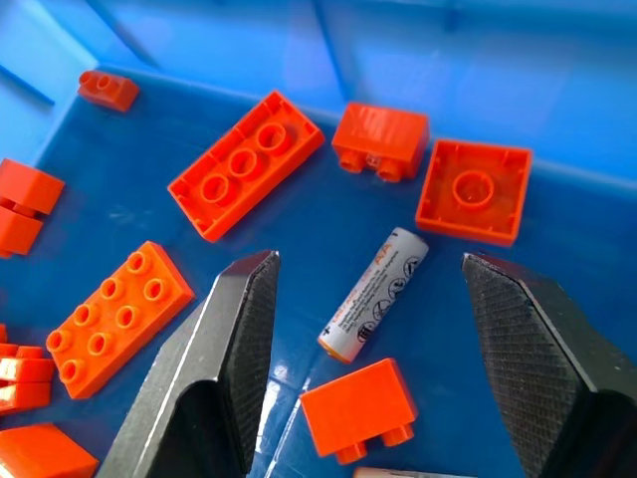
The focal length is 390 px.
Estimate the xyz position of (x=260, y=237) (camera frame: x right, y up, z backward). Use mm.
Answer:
(-22, 0, -166)

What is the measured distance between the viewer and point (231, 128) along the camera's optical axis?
190 mm

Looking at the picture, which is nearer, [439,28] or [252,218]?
[439,28]

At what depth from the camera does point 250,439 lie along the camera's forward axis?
71mm

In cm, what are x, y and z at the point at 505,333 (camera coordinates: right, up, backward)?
(3.9, -1.9, -8.0)

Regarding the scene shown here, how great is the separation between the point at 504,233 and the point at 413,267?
0.102ft

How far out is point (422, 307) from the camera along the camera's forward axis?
5.38 inches

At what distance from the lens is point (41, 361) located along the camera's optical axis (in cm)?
17.5

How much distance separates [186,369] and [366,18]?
11.1cm

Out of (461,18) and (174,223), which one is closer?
(461,18)

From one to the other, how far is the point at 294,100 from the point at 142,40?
0.089 metres

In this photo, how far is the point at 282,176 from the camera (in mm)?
167

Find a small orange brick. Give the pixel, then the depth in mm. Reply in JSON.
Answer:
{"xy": [359, 408], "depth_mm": 120}

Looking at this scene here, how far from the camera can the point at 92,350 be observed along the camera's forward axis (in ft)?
0.536

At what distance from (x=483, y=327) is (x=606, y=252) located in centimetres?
6.3

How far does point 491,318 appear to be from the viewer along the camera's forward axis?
88 millimetres

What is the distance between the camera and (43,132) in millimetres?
238

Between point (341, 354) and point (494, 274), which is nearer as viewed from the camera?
point (494, 274)
